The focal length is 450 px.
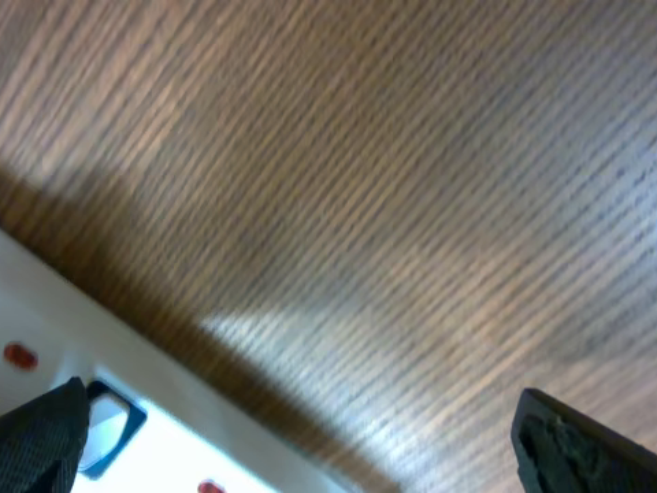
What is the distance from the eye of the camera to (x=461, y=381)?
4.52 inches

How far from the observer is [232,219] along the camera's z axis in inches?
4.07

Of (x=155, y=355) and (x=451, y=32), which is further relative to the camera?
(x=155, y=355)

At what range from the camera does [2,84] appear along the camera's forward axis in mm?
96

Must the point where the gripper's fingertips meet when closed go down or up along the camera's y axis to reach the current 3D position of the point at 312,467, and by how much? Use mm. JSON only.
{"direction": "down", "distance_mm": 27}

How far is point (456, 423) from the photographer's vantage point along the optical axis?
119 millimetres

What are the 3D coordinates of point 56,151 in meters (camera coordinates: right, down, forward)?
(-0.064, -0.022, 0.100)

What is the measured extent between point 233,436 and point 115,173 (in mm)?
70

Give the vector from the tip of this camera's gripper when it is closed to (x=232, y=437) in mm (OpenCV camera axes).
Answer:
(-18, 13, 14)

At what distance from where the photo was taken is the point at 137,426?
0.099 meters

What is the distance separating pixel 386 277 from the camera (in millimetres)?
107

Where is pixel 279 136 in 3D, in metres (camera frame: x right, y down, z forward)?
(-0.011, -0.024, 0.097)

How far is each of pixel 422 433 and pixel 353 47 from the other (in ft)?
0.319

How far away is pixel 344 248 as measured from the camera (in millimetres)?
105

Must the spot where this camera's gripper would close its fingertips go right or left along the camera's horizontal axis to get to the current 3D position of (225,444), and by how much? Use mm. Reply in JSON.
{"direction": "left", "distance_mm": 19}

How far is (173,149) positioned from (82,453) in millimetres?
72

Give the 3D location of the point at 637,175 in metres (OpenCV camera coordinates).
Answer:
(0.065, -0.015, 0.098)

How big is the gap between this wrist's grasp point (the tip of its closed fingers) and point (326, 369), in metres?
0.021

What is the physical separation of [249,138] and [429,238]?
0.153ft

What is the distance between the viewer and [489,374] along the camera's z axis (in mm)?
114

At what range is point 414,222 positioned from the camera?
10.2 cm

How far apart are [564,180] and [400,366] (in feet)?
0.189
